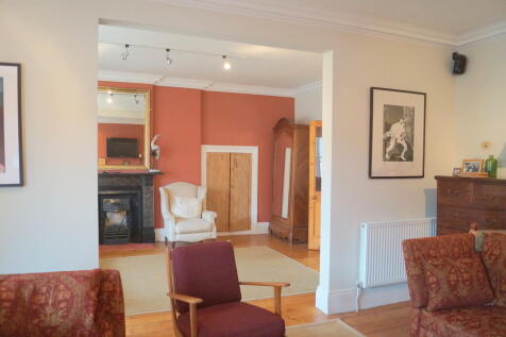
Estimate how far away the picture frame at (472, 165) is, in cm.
334.9
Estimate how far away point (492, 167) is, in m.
3.151
